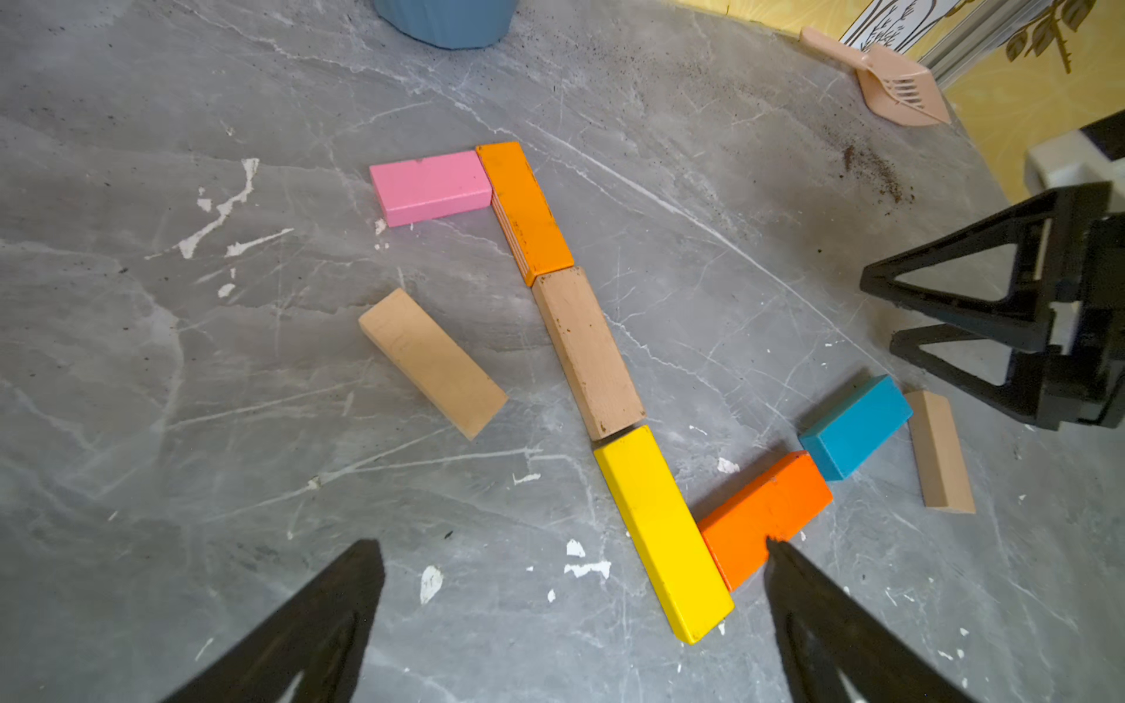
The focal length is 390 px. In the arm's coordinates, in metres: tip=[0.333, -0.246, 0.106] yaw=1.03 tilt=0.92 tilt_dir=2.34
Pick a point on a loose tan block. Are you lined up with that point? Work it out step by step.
Loose tan block: pixel (432, 362)
Where the gripper would land, going straight down: (500, 543)
Offset right in the picture ≈ -0.038 m
Offset up in the picture ≈ 0.074 m
Picture right, in the arm's axes = (cos(yaw), sin(yaw)) = (cos(1.03), sin(1.03)) = (0.515, 0.857)
Picture up, in the arm's axes = (-sin(yaw), cos(yaw)) = (-0.857, 0.515)
Move = offset right · picture right + offset up · picture up = -0.038 · (0.515, 0.857) + 0.074 · (-0.857, 0.515) = (-0.083, 0.006) m
Target = tip + move = (0.333, -0.246) + (-0.083, 0.006) = (0.250, -0.240) m
Distance to move = √((-0.083)² + 0.006²) = 0.083 m
Lined up (within 0.02 m)? 0.083 ≥ 0.02, so no
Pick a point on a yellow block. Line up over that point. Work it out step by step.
Yellow block: pixel (664, 529)
Where the gripper would land, going straight down: (500, 543)
Offset right in the picture ≈ 0.077 m
Offset up in the picture ≈ 0.004 m
Picture right, in the arm's axes = (cos(yaw), sin(yaw)) = (cos(1.03), sin(1.03)) = (0.515, 0.857)
Picture up, in the arm's axes = (-sin(yaw), cos(yaw)) = (-0.857, 0.515)
Move = offset right · picture right + offset up · picture up = 0.077 · (0.515, 0.857) + 0.004 · (-0.857, 0.515) = (0.036, 0.068) m
Target = tip + move = (0.333, -0.246) + (0.036, 0.068) = (0.369, -0.178) m
Distance to move = √(0.036² + 0.068²) = 0.077 m
Lined up before the move (within 0.02 m)? 0.077 ≥ 0.02, so no
